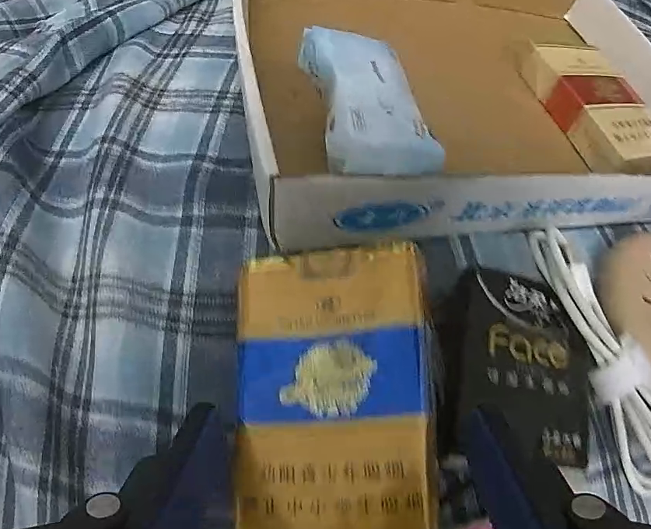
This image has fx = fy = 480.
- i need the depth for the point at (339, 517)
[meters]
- 0.107 m
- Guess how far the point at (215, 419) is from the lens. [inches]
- 4.3 in
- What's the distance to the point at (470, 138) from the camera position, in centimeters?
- 20.5 cm
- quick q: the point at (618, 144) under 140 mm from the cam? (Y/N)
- N
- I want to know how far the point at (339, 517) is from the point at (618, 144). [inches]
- 7.9 in
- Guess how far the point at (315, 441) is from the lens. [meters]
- 0.113 m
